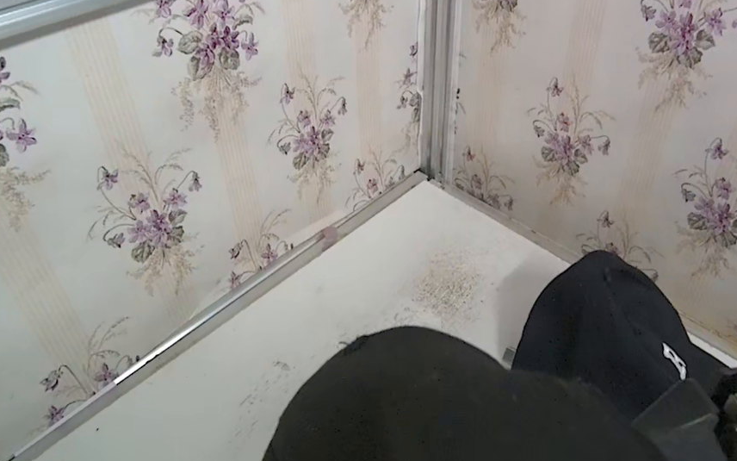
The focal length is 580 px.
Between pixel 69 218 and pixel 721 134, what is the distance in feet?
2.255

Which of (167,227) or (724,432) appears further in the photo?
(167,227)

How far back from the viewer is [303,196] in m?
0.807

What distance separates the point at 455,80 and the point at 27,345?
61.2 centimetres

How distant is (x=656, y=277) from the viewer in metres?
0.759

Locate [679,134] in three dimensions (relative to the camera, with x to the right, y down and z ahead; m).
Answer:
(0.369, -0.106, 0.646)

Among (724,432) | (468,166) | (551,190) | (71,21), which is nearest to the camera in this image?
(724,432)

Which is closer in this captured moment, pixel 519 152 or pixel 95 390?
pixel 95 390

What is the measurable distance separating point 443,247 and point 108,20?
0.464 m

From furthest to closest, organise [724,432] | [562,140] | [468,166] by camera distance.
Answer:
[468,166], [562,140], [724,432]

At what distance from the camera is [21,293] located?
0.584 metres

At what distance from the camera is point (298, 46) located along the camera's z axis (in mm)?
686

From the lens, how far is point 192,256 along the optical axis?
71.4 centimetres

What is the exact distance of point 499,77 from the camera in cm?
79.5

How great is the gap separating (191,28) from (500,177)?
1.625 feet

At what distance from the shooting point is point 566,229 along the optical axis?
0.836 meters

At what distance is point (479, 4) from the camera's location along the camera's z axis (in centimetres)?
76.4

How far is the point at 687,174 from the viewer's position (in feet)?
2.169

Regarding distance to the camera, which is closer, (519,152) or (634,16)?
(634,16)

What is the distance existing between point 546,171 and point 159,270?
0.523 meters

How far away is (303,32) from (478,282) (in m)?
0.359

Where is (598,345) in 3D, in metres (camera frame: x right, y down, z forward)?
(0.230, 0.106, 0.558)

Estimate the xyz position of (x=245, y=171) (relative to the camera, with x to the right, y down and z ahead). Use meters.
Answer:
(-0.144, -0.069, 0.719)
